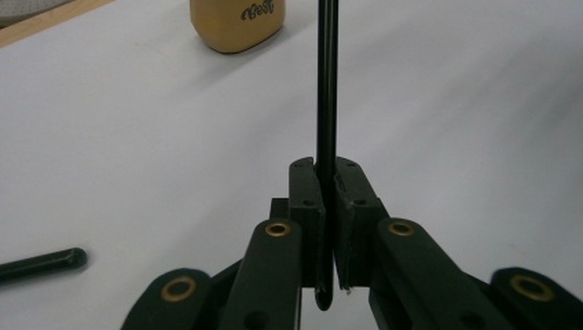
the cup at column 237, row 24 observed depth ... 9 inches
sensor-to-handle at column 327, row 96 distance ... 3 inches
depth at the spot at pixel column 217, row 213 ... 7 inches
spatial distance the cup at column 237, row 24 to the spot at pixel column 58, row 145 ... 6 inches
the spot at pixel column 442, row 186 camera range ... 7 inches
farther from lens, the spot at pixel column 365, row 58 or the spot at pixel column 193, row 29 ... The spot at pixel column 193, row 29
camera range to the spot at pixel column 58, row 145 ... 9 inches
